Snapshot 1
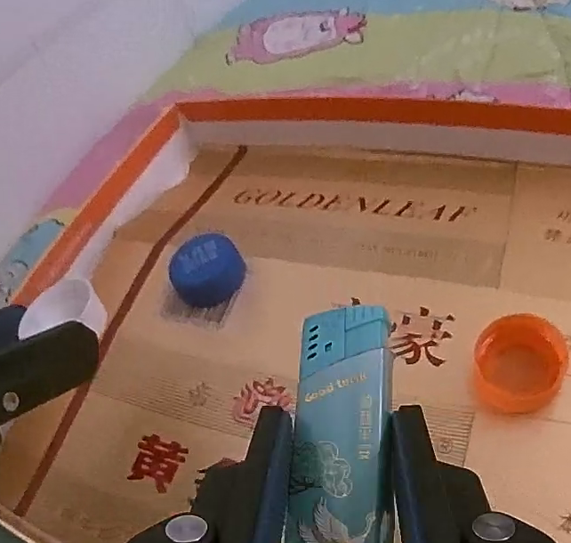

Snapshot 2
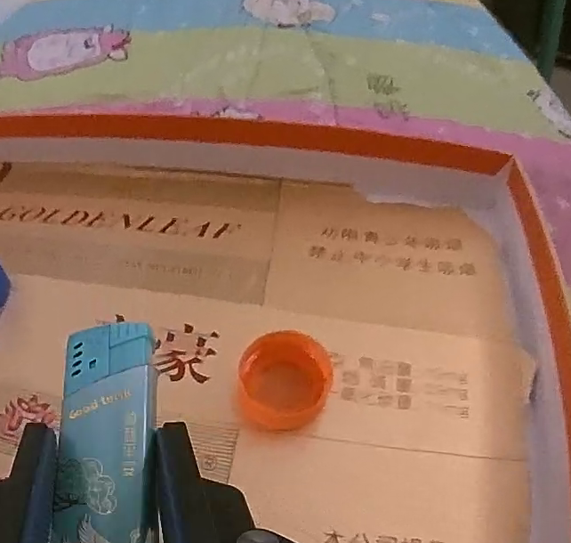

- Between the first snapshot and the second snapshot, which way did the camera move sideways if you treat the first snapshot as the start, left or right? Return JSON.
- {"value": "right"}
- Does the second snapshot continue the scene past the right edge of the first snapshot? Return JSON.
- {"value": "yes"}
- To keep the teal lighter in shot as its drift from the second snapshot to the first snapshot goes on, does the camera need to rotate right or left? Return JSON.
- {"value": "right"}
